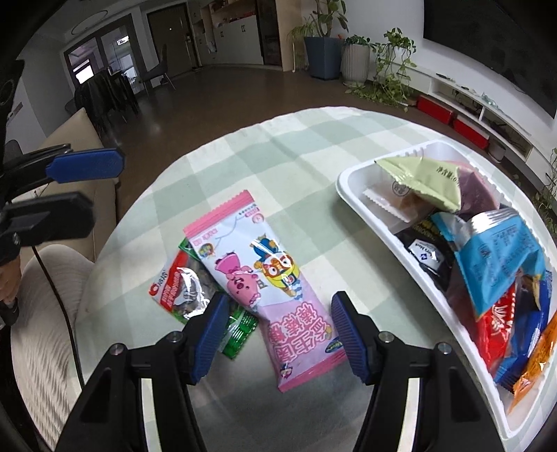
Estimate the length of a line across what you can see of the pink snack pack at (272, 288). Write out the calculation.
Actual span ≈ 3.9 cm
Opposite edges: (244, 306), (300, 272)
Span in pixels = √((300 - 244)² + (306 - 272)²) = 66 px
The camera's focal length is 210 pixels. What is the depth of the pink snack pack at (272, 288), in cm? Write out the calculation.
Depth = focal length × actual span / span in pixels = 210 × 3.9 / 66 = 12.4 cm
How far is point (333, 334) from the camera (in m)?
0.112
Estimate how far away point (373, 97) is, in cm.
142.3
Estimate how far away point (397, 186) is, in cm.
15.0
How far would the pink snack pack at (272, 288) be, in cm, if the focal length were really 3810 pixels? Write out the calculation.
Depth = focal length × actual span / span in pixels = 3810 × 3.9 / 66 = 225.1 cm
